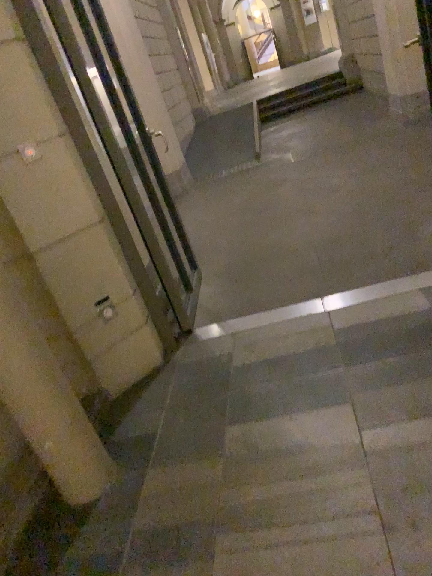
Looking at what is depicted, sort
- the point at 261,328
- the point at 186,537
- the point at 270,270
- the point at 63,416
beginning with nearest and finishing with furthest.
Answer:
the point at 186,537 < the point at 63,416 < the point at 261,328 < the point at 270,270

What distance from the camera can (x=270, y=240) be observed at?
367 cm

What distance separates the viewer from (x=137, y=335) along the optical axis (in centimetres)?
243

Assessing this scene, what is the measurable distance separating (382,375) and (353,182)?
2795 millimetres

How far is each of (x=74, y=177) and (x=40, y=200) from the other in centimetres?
19

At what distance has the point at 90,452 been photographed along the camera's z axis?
1775 mm

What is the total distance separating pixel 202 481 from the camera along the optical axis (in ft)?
5.58

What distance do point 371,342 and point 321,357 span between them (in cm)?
23

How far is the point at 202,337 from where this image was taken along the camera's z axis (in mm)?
2639

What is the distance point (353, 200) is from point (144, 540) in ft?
10.1

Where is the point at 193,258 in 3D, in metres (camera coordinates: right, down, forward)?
(-0.16, -0.18, 3.66)

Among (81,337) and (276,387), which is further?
(81,337)

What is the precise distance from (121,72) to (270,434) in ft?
7.65

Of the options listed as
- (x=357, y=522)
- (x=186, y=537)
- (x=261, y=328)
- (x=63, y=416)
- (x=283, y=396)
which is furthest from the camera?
(x=261, y=328)

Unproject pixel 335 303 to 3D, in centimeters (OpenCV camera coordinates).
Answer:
(63, 12, 251)

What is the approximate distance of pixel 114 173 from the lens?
2.40 metres

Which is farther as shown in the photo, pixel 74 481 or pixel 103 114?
pixel 103 114

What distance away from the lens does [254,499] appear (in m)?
1.56

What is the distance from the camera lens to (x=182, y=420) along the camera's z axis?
203cm

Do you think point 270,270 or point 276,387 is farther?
point 270,270

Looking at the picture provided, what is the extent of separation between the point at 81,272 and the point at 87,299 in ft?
0.43

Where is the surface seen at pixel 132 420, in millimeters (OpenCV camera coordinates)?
(-367, 621, 2135)

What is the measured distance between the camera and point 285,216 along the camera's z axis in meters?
4.10
